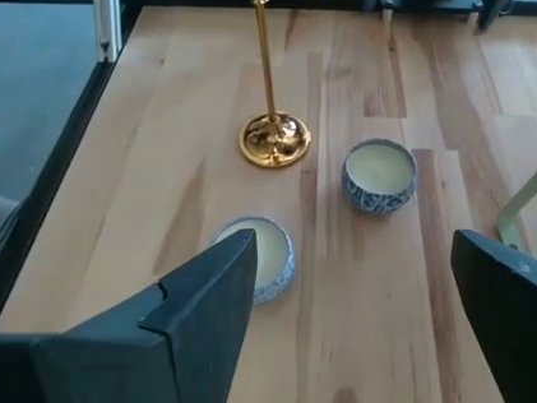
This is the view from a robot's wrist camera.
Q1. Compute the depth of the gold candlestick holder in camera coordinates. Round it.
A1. ~15 in.

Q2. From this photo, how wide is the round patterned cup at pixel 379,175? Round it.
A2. ~2 in.

